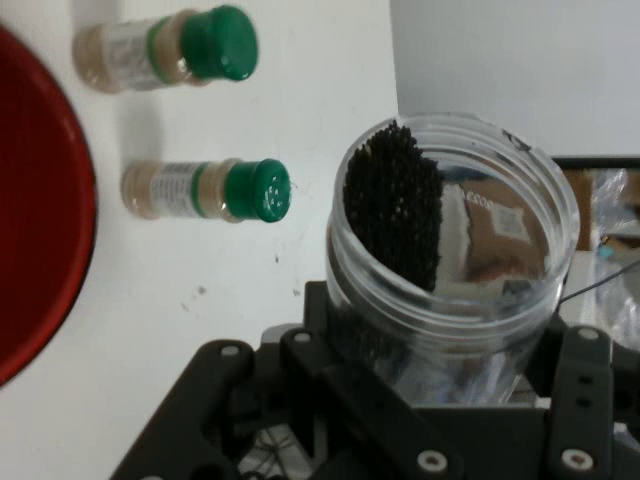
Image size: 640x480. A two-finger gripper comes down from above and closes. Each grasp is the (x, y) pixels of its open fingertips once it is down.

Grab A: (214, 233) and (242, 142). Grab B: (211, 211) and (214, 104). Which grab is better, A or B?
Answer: A

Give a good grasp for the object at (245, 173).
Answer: [[233, 139], [233, 240]]

